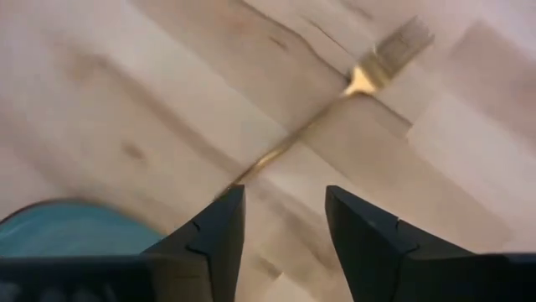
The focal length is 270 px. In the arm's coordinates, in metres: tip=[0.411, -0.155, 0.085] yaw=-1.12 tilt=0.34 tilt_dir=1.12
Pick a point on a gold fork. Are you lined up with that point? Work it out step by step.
Gold fork: pixel (382, 63)
Spot straight below the gripper: (308, 165)
Gap right in the picture ~ 0.047 m
Gap up in the picture ~ 0.070 m
Picture right, in the arm's axes = (cos(yaw), sin(yaw)) = (cos(-1.12), sin(-1.12)) = (0.436, -0.900)
Picture up, in the arm's axes = (-sin(yaw), cos(yaw)) = (0.900, 0.436)
Move = gap right * picture right + gap up * picture up = 0.047 * (0.436, -0.900) + 0.070 * (0.900, 0.436) = (0.083, -0.012) m
Goal = tip + move = (0.411, -0.155) + (0.083, -0.012) = (0.494, -0.167) m
Length of the move = sqrt(0.083**2 + (-0.012)**2) = 0.084 m
Lined up (within 0.02 m)? 0.084 >= 0.02, so no
